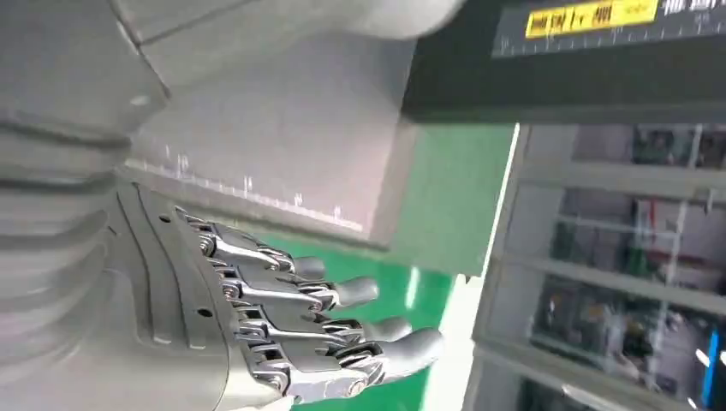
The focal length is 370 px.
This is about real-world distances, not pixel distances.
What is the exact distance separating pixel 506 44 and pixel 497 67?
24mm

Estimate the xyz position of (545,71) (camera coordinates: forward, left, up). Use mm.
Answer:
(329, -162, 123)

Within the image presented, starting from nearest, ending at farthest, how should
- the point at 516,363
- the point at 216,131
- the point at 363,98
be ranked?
the point at 216,131 < the point at 363,98 < the point at 516,363

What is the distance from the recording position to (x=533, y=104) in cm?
33.0

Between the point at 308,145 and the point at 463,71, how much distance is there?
18.3cm

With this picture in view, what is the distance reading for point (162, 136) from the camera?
229 mm

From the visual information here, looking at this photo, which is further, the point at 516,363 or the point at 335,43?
the point at 516,363

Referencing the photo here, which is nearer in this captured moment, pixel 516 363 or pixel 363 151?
pixel 363 151

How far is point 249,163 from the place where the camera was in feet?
0.921

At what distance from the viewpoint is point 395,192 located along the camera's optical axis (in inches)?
17.23

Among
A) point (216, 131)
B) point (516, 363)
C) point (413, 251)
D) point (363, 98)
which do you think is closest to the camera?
point (216, 131)

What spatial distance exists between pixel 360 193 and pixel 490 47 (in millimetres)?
195

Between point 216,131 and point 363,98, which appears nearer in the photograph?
point 216,131

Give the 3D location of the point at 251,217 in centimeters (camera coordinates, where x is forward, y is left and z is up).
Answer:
(28.9, 8.9, -0.7)

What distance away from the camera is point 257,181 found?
0.288 m

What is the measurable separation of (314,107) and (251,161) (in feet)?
0.260

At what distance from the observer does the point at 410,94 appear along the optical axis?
41.8 cm

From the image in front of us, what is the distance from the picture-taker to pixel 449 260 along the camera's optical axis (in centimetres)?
63.1

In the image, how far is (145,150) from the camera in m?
0.222

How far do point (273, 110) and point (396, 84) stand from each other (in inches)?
6.81

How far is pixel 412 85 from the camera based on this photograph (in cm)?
41.8

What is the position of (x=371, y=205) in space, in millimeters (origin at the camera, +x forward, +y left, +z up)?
(407, -7, 3)
